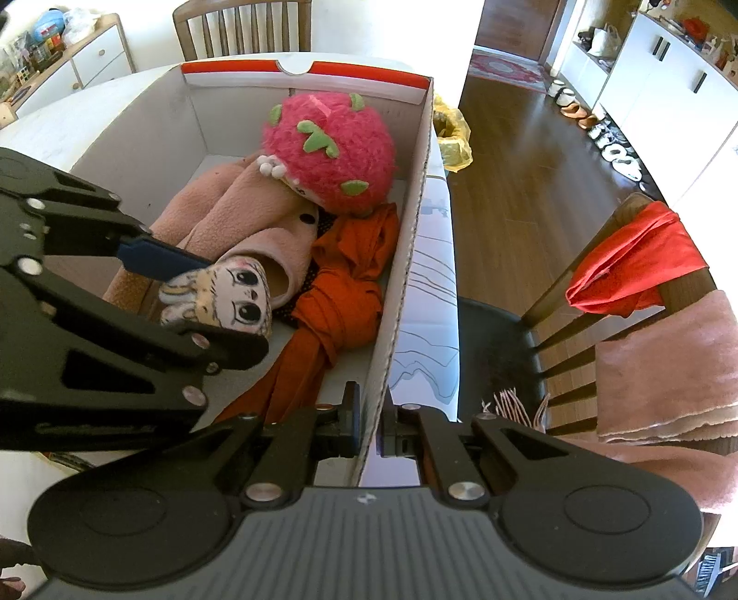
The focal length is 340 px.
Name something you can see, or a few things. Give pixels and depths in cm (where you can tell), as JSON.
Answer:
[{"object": "pink fleece garment", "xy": [240, 216], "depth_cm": 21.0}, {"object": "wooden chair", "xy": [562, 288]}, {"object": "red cloth", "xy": [641, 258], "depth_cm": 47.0}, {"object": "face plush", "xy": [230, 300]}, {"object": "pink strawberry plush", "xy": [330, 147], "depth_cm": 20.7}, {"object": "knotted orange cloth", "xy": [341, 295], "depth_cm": 22.8}]

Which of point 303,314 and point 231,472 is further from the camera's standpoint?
point 303,314

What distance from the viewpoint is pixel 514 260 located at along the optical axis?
4.671 feet

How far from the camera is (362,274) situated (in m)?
0.242

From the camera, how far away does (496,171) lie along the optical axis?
5.583ft

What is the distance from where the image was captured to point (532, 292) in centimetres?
135.4

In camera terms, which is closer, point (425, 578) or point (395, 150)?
point (425, 578)

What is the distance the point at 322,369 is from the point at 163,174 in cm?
22.5

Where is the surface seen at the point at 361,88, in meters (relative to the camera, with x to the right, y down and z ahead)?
(-0.008, -0.169, 0.224)

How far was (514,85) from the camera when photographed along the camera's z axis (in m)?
2.341

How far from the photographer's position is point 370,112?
223mm

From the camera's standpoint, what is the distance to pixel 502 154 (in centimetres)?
179.0

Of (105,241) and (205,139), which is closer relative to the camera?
(105,241)

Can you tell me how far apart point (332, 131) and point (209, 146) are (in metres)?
0.164

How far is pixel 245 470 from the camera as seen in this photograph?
0.212ft

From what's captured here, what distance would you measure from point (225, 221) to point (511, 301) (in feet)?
4.311

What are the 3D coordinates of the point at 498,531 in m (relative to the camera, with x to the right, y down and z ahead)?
(0.021, 0.037, 0.043)

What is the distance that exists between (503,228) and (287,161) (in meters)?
1.494
